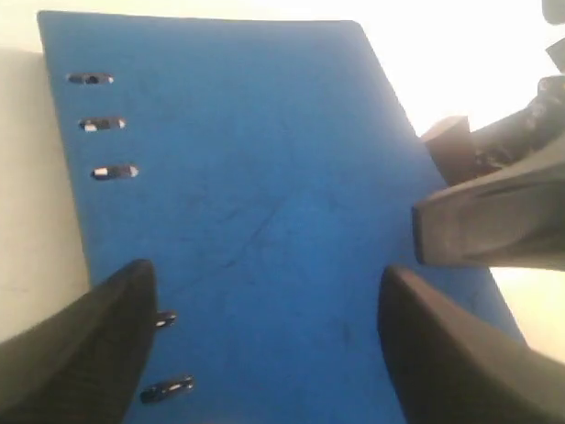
Operator: Let me check the distance from the spot at (x=4, y=272) to the spot at (x=454, y=420).
(A) 0.09m
(B) 0.14m
(C) 0.21m
(D) 0.06m
Robot: B
Operator: Let me know the depth of the spot at (x=454, y=420).
(A) 0.08m
(B) 0.13m
(C) 0.05m
(D) 0.03m
Robot: A
Operator: Could you tell me how far apart the spot at (x=12, y=204) and the spot at (x=4, y=141) really are, in metres? A rough figure will do.
Robot: 0.03m
Operator: what depth is the spot at (x=4, y=141) at
(A) 0.17m
(B) 0.07m
(C) 0.27m
(D) 0.11m
Robot: A
